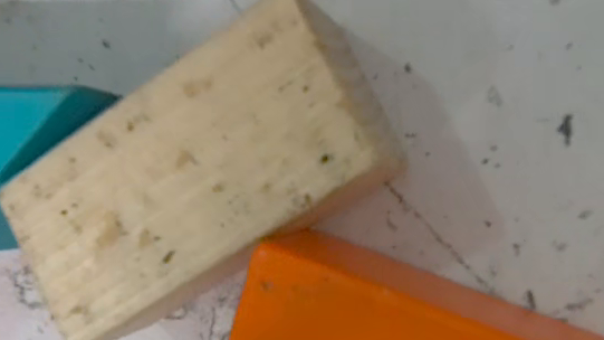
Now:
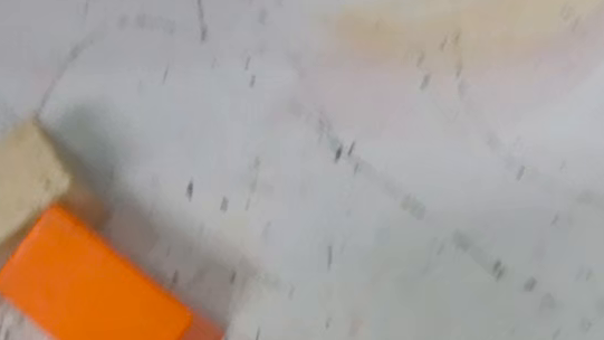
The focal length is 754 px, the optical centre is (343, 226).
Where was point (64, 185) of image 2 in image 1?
[359, 160]
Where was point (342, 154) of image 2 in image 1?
out of view
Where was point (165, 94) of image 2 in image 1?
out of view
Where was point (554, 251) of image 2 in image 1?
out of view
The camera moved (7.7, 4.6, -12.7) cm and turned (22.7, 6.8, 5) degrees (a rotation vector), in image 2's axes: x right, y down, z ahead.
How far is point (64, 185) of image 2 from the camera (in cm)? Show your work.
In image 1: (359, 160)
Lens distortion: small
Corrected for the turn = (359, 160) rotated by (-22.7, -6.8, -5) degrees = (274, 470)
Shift in y = 470 - 185 = 285 px
Pixels from centre = 470 - 226 = 244 px
Depth = (focal length * move down - pixels from centre * move ahead) / shift = (754 * 4.6 - 244 * (-12.7)) / 285 = (3468.4 - (-3098.8)) / 285 = 6567.2 / 285 = 23.0 cm
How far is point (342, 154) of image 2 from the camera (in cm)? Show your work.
In image 1: out of view, so can't triangulate
Estimated depth: about 25.6 cm
